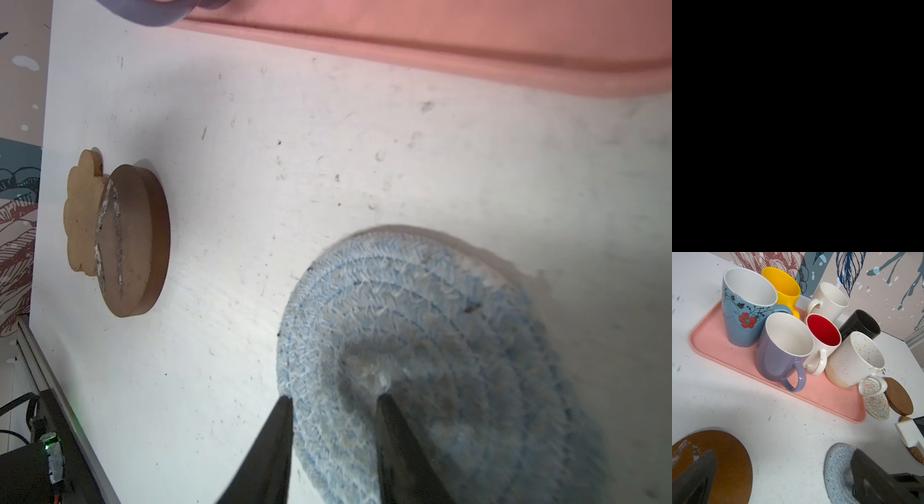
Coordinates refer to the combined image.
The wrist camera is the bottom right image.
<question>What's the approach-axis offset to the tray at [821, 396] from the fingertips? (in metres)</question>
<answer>0.191 metres</answer>
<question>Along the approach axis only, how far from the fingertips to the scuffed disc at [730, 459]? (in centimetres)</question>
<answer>5.5 centimetres</answer>
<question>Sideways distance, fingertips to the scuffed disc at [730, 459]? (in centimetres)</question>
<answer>6.5 centimetres to the left</answer>
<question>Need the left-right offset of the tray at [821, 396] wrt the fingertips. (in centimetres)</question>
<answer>8.7 centimetres to the right</answer>
